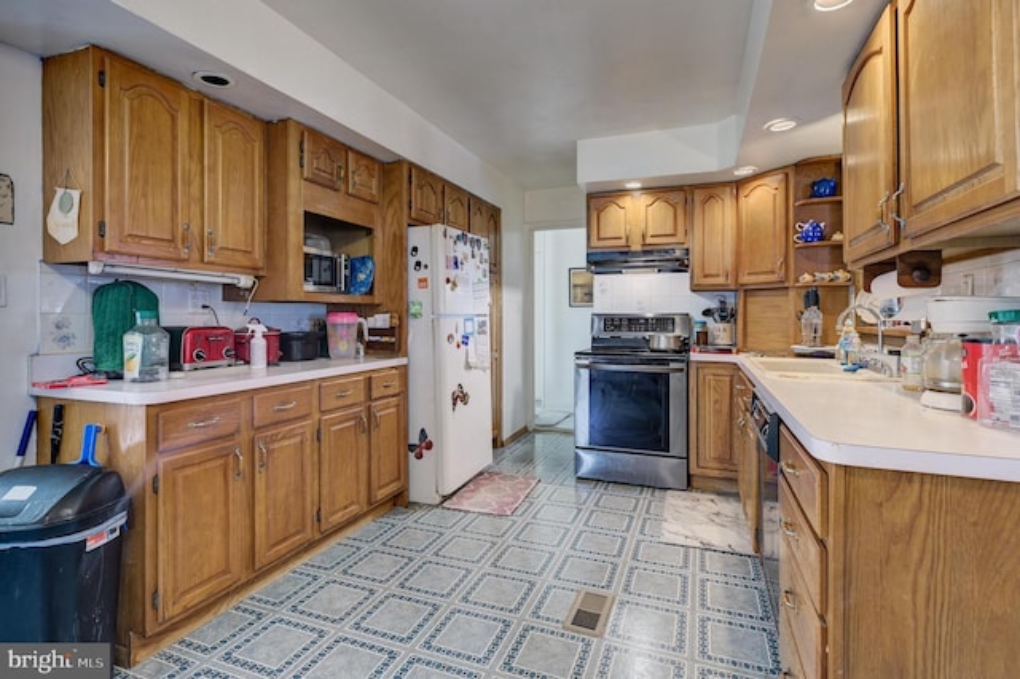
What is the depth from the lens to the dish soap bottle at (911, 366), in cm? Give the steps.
Edge pixels: (911, 334), (910, 390)
Actual size parallel to the image plane ≈ 18.7 cm
Apparent size = √((911 - 910)² + (390 - 334)²) = 56 px
Focal length ≈ 500 px
Depth = focal length × actual size / apparent size = 500 × 18.7 / 56 = 167.0 cm
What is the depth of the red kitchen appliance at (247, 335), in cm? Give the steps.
Edge pixels: (248, 319), (248, 364)
Actual size parallel to the image plane ≈ 23.1 cm
Apparent size = 364 - 319 = 45 px
Depth = focal length × actual size / apparent size = 500 × 23.1 / 45 = 256.7 cm
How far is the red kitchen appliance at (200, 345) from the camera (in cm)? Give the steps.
Edge pixels: (168, 349), (236, 346)
Actual size parallel to the image plane ≈ 30.3 cm
Apparent size = √((236 - 168)² + (349 - 346)²) = 68 px
Depth = focal length × actual size / apparent size = 500 × 30.3 / 68 = 222.8 cm
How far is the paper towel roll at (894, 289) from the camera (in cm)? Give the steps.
Edge pixels: (869, 287), (940, 287)
Actual size parallel to the image plane ≈ 32.1 cm
Apparent size = 940 - 869 = 71 px
Depth = focal length × actual size / apparent size = 500 × 32.1 / 71 = 226.1 cm
